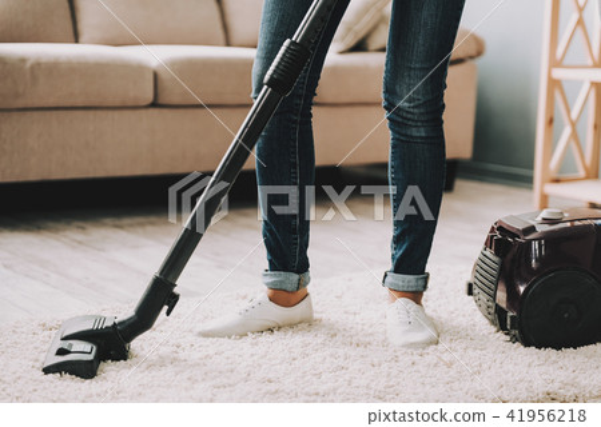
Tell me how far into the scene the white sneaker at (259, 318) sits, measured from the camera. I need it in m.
2.708

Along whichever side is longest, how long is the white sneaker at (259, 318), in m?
0.248

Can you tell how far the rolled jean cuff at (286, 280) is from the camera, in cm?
272.1

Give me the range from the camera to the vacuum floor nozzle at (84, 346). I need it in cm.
247.4

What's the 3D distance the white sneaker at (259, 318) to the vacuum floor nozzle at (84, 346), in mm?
412

